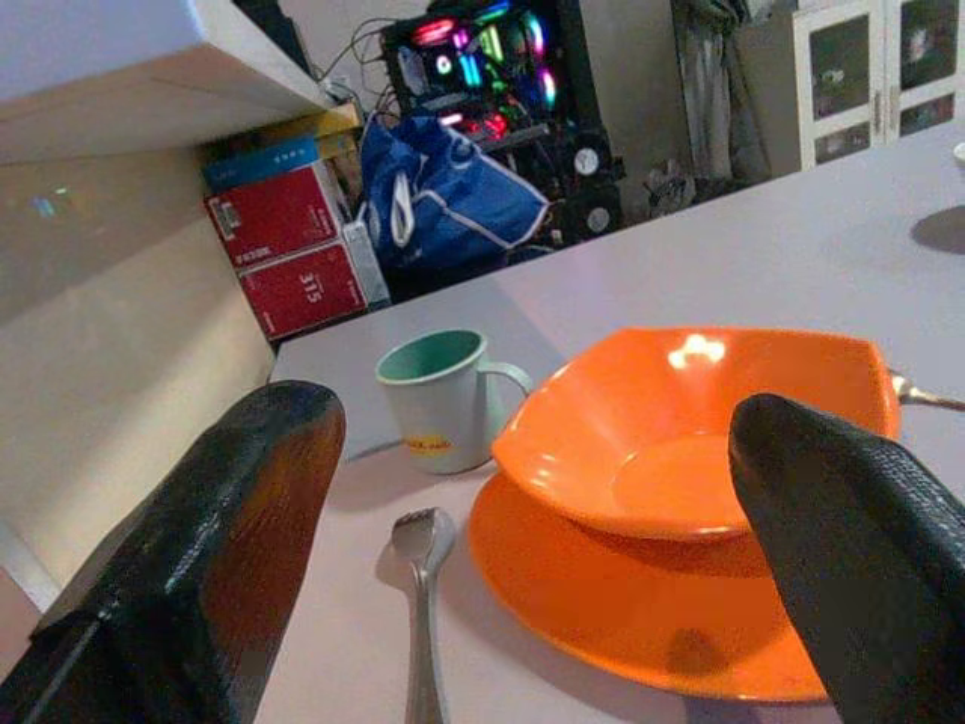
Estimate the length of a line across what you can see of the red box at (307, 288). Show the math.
True size ≈ 14.5 cm
Opposite edges: (253, 307), (355, 273)
Size in the image = √((355 - 253)² + (307 - 273)²) = 108 px
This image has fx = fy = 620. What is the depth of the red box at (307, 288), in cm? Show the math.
Distance from the camera = focal length · true size / size in the image = 620 · 14.5 / 108 = 83.2 cm
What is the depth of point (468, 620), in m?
0.303
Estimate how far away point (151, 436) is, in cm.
47.1
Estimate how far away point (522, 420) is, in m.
0.346
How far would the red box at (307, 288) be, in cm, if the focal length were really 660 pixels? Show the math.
Distance from the camera = focal length · true size / size in the image = 660 · 14.5 / 108 = 88.6 cm
